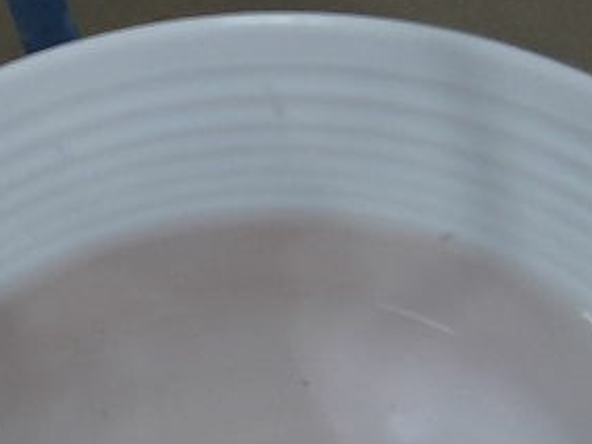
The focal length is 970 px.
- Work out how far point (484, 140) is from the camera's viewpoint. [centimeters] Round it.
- 14 centimeters
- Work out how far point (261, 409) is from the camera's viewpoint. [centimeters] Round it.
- 16 centimeters
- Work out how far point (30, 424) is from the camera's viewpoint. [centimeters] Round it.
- 16 centimeters
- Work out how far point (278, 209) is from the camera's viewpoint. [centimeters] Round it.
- 15 centimeters
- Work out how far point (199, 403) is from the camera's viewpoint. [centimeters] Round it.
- 16 centimeters
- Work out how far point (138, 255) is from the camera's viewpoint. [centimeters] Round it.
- 15 centimeters
